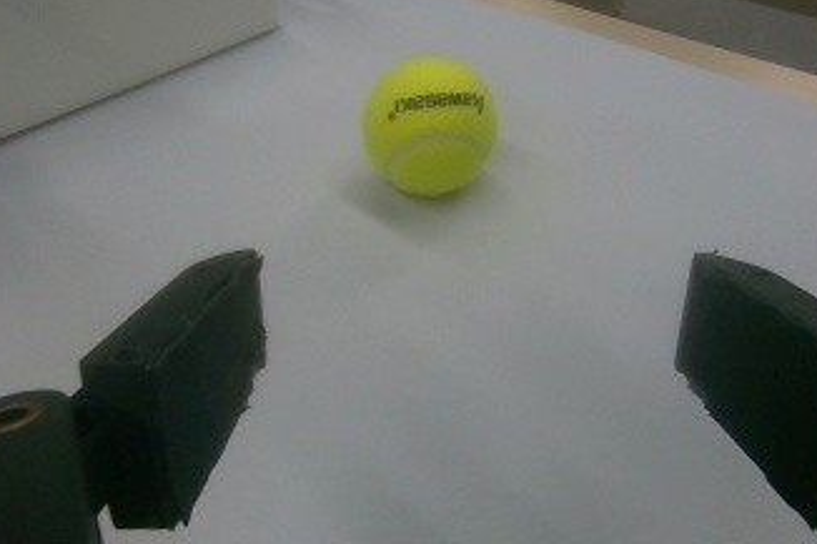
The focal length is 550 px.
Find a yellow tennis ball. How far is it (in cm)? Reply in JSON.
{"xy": [429, 126], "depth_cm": 24.5}
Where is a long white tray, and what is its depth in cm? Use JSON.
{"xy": [66, 31], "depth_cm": 31.8}
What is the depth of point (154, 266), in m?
0.254
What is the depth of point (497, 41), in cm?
43.0
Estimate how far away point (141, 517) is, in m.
0.066
